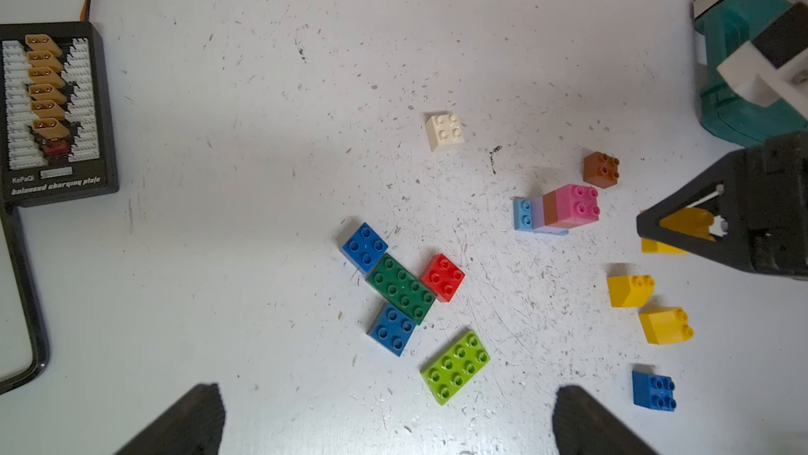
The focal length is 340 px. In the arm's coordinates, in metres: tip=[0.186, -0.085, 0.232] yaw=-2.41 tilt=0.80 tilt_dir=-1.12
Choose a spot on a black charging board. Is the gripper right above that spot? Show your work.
Black charging board: at (52, 113)
Going straight down, the gripper lands at: (317, 345)
Error right in the image ~ -0.221 m
Error up in the image ~ 0.169 m
Image right, in the arm's axes = (cos(yaw), sin(yaw)) = (cos(-2.41), sin(-2.41)) = (-0.744, -0.668)
Image up, in the arm's axes = (-sin(yaw), cos(yaw)) = (0.668, -0.744)
Move = error right * image right + error up * image up = -0.221 * (-0.744, -0.668) + 0.169 * (0.668, -0.744) = (0.277, 0.022) m
Goal = tip + move = (0.186, -0.085) + (0.277, 0.022) = (0.463, -0.063) m
Length of the move = sqrt(0.277**2 + 0.022**2) = 0.278 m
Lined up (within 0.02 m)? 0.278 >= 0.02, so no
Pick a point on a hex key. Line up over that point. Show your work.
Hex key: at (22, 275)
Going straight down, the gripper lands at: (317, 345)
Error right in the image ~ -0.222 m
Error up in the image ~ 0.050 m
Image right, in the arm's axes = (cos(yaw), sin(yaw)) = (cos(-2.41), sin(-2.41)) = (-0.744, -0.668)
Image up, in the arm's axes = (-sin(yaw), cos(yaw)) = (0.668, -0.744)
Move = error right * image right + error up * image up = -0.222 * (-0.744, -0.668) + 0.050 * (0.668, -0.744) = (0.199, 0.111) m
Goal = tip + move = (0.186, -0.085) + (0.199, 0.111) = (0.385, 0.026) m
Length of the move = sqrt(0.199**2 + 0.111**2) = 0.228 m
Lined up to begin with (within 0.02 m)? 0.228 >= 0.02, so no
